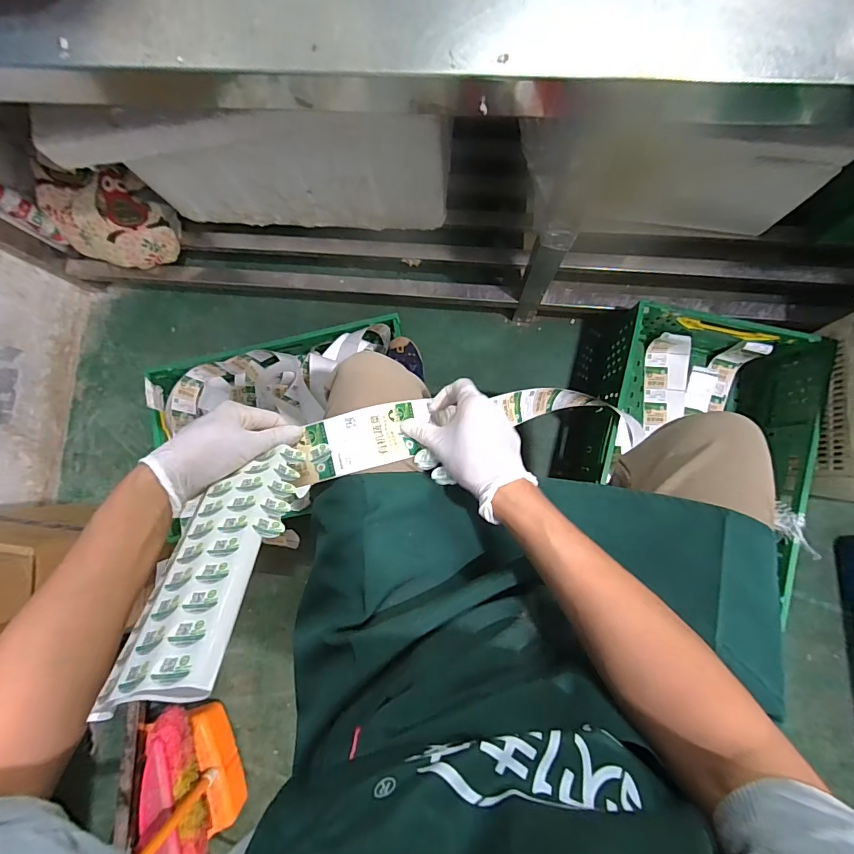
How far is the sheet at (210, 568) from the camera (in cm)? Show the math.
Edge pixels: (298, 451), (89, 720)
Physical size ≈ 25.5 cm
Apparent size = √((298 - 89)² + (720 - 451)²) = 341 px
Focal length ≈ 430 px
Depth = focal length × physical size / apparent size = 430 × 25.5 / 341 = 32.2 cm
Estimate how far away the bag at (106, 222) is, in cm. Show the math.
Edge pixels: (42, 211), (175, 212)
Physical size ≈ 32.0 cm
Apparent size = √((175 - 42)² + (212 - 211)²) = 133 px
Depth = focal length × physical size / apparent size = 430 × 32.0 / 133 = 103.5 cm
